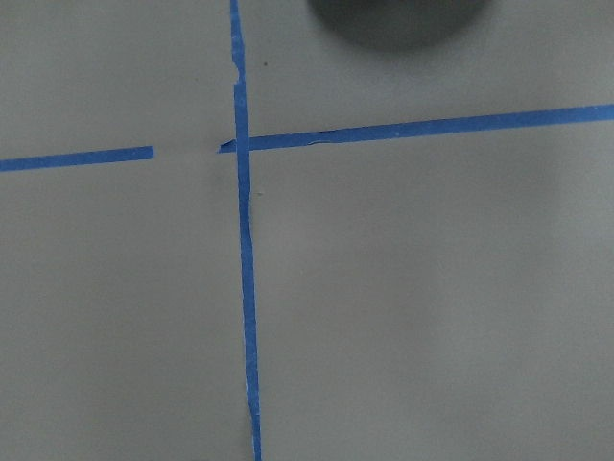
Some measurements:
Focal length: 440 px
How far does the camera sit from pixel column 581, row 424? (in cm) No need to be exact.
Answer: The depth is 29 cm.
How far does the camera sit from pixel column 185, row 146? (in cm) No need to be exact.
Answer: The depth is 34 cm.
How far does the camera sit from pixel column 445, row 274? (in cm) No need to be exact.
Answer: The depth is 31 cm.
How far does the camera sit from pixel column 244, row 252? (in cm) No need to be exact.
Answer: The depth is 33 cm.
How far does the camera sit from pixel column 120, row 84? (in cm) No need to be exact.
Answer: The depth is 35 cm.
